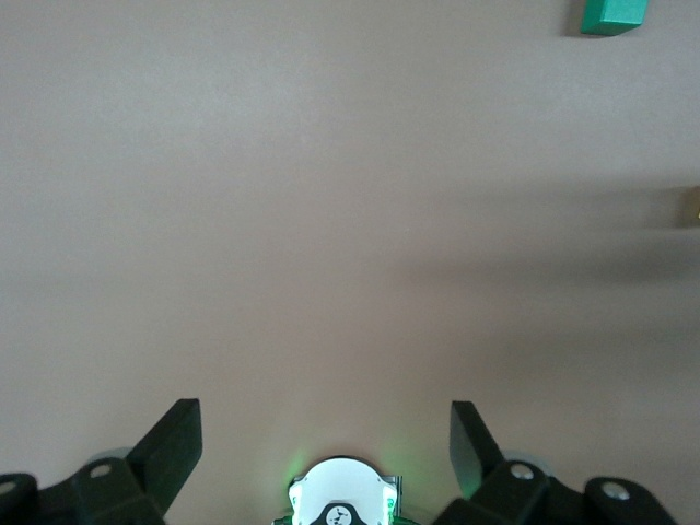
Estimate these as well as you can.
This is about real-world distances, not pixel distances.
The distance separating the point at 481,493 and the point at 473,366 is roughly 0.61 m.
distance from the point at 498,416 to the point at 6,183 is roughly 0.85 m
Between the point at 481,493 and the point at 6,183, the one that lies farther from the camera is the point at 6,183.
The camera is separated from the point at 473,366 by 0.68 m.
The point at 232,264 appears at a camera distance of 0.64 m.
